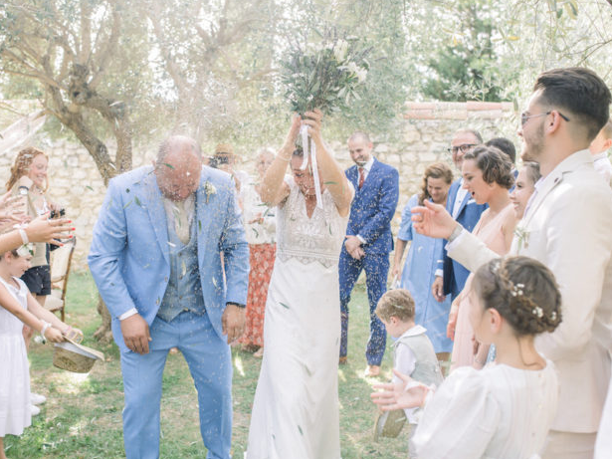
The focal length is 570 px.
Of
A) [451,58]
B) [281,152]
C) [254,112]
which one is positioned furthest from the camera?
[451,58]

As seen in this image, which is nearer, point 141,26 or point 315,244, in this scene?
point 315,244

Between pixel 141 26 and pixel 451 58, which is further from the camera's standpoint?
pixel 451 58

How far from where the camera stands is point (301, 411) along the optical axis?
3818 millimetres

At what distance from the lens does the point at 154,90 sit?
21.8 ft

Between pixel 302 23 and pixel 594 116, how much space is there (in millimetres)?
4354

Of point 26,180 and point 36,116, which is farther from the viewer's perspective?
point 36,116

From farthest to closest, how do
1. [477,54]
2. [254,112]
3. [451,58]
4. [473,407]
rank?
[451,58]
[254,112]
[477,54]
[473,407]

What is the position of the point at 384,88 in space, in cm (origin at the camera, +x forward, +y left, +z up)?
(736, -101, 183)

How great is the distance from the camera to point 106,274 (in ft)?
12.1

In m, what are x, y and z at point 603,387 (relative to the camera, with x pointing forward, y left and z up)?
(2.26, -1.16, -0.62)

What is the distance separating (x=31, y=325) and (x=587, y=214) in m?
3.54

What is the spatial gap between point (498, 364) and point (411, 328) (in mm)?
2023

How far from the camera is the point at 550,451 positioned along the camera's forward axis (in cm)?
226

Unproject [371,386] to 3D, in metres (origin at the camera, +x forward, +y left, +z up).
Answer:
(6.26, -0.72, -1.72)

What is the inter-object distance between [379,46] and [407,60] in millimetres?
1347

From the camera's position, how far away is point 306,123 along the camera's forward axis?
373 cm

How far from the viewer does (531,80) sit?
705 centimetres

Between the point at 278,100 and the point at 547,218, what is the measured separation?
5.53 metres

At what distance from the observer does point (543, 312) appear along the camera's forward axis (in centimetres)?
201

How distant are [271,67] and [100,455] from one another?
16.0ft

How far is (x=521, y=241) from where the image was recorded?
245 cm

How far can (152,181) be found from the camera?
3.88 m
